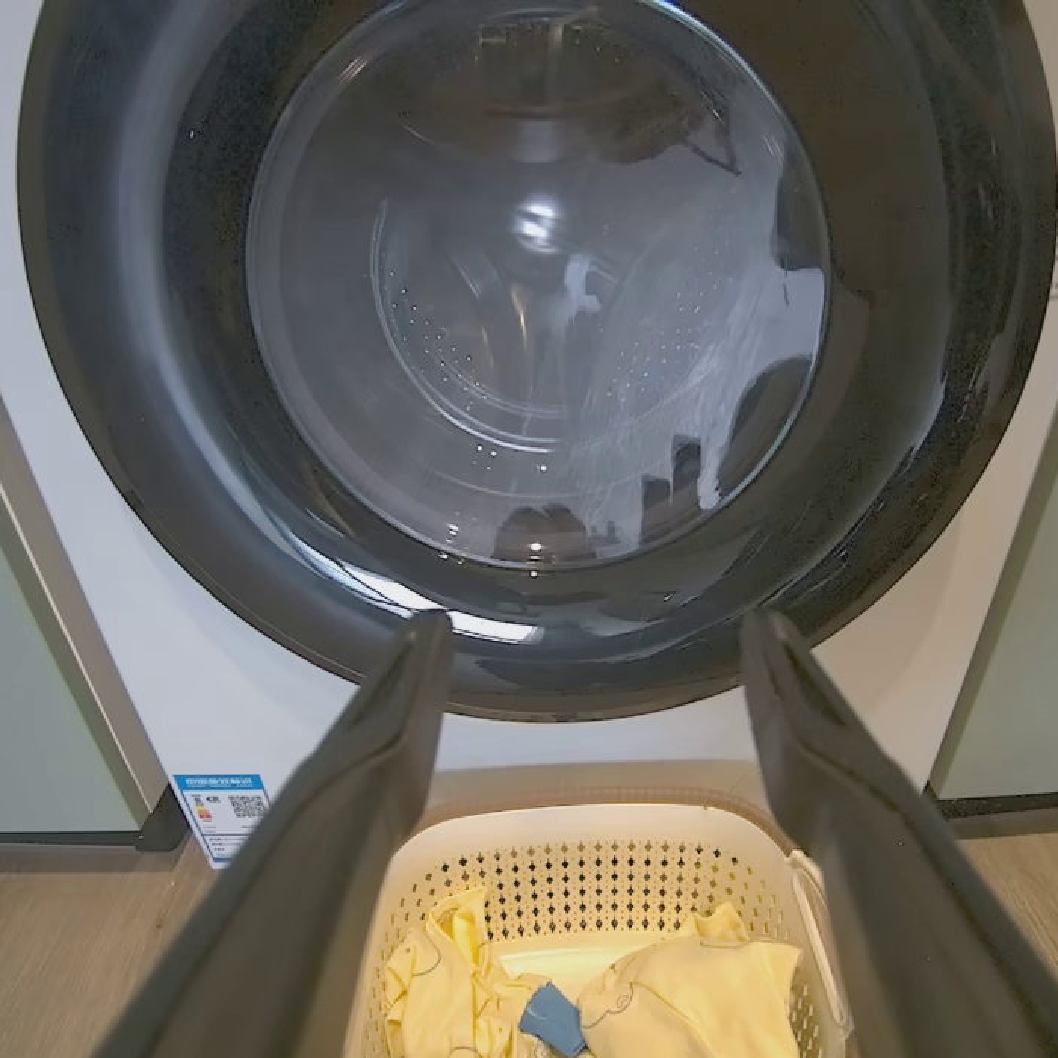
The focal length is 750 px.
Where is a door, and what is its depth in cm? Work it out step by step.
Location: (936, 455)
Edges: (52, 361), (1030, 361)
Size in pixels = 1030 - 52 = 978 px
True size ≈ 46.7 cm
Depth = focal length · true size / size in pixels = 750 · 46.7 / 978 = 35.8 cm
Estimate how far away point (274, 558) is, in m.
0.420
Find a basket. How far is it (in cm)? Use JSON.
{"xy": [603, 868], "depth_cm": 55.3}
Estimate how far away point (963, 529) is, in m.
0.457
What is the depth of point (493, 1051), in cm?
43.1
